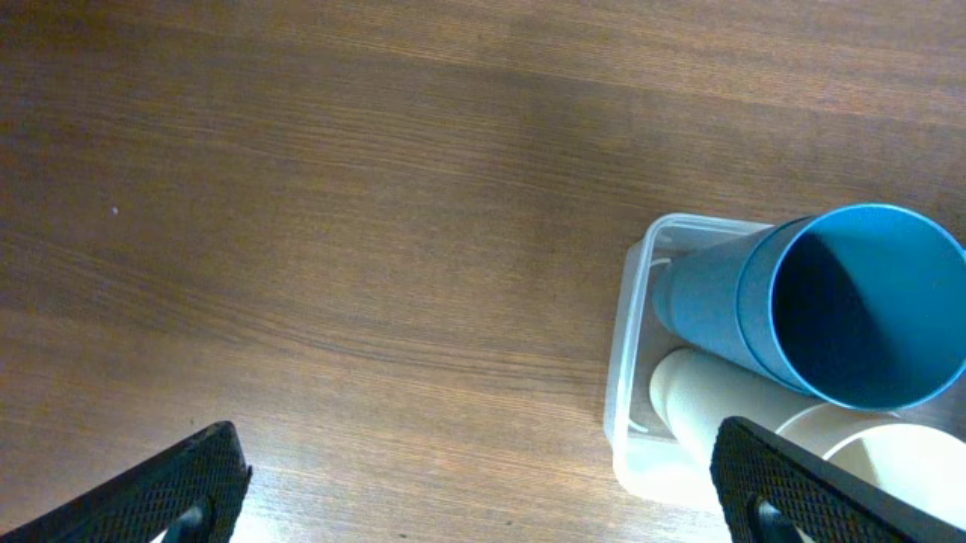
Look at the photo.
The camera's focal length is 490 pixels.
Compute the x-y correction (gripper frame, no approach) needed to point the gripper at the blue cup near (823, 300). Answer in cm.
The gripper should go 20.4 cm to the right and 7.2 cm down.
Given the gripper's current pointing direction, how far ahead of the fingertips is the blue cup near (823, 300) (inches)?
Around 7.3 in forward.
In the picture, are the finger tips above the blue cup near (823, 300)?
No.
